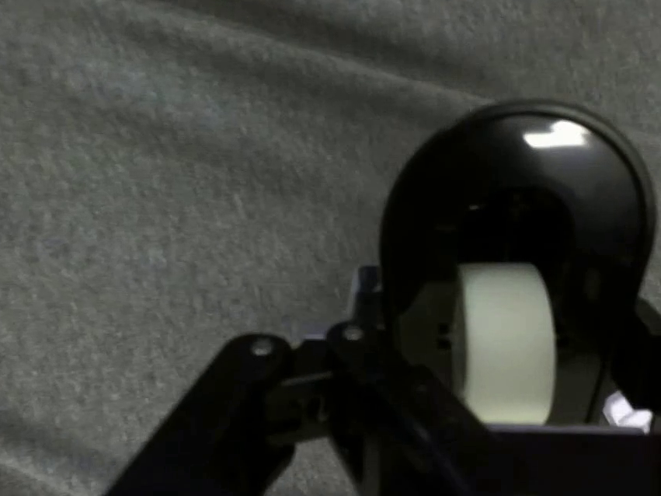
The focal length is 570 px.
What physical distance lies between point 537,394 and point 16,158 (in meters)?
0.21

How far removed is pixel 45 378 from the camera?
0.815 feet

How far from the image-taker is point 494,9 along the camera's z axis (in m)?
0.24

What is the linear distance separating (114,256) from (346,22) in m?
0.13

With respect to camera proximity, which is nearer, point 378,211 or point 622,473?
point 622,473

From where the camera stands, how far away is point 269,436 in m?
0.11

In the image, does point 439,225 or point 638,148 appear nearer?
point 439,225

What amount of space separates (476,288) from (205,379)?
0.227 ft

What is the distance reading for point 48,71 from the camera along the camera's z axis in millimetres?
223

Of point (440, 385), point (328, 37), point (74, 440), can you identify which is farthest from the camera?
point (74, 440)

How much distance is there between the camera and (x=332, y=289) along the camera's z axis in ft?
0.83

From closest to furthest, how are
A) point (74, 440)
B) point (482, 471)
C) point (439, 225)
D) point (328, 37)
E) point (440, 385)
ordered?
point (482, 471), point (440, 385), point (439, 225), point (328, 37), point (74, 440)

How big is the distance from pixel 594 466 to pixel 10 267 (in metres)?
0.23

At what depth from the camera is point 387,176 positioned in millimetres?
246

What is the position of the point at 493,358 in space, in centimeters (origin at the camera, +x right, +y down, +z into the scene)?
(3.9, 2.7, 13.4)

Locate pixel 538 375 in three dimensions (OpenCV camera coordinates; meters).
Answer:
(0.050, 0.030, 0.133)

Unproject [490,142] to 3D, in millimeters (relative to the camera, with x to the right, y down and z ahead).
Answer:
(39, -26, 136)

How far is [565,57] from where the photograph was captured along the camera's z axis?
249 mm

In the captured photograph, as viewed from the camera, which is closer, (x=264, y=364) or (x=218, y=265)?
(x=264, y=364)

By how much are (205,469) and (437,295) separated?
0.261 ft

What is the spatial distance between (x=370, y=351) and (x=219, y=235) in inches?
5.58

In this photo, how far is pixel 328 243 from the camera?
24.9cm

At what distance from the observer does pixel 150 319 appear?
24.8 centimetres
